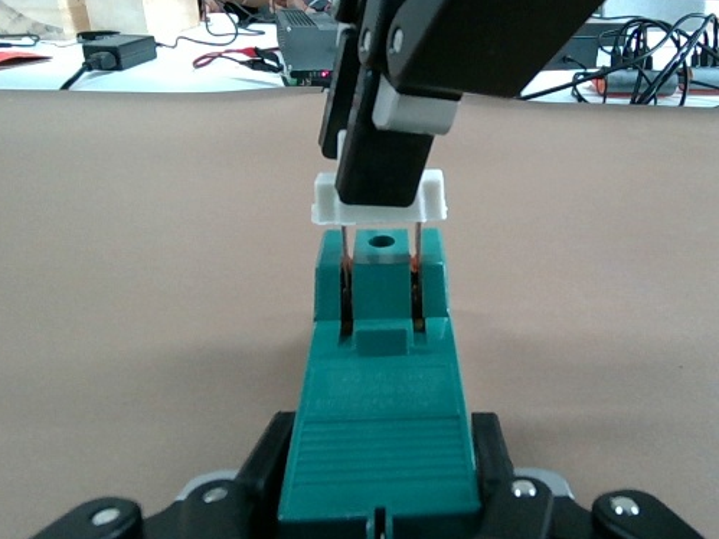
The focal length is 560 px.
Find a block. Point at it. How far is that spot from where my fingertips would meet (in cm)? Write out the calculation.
Where the fingertips would meet: pixel (388, 442), depth ≈ 16.4 cm
Block: pixel (133, 5), depth ≈ 89.9 cm
Forward = object depth − fingertip depth = 89.9 − 16.4 = 73.5 cm
Right of the fingertips ≈ -46.1 cm
Down from the fingertips ≈ -42.9 cm
Straight-line distance = √(forward² + right² + down²) = √(73.5² + (-46.1)² + (-42.9)²) = 96.8 cm
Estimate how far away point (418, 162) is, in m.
0.157
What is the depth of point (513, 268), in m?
0.266
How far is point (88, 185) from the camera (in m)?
0.339
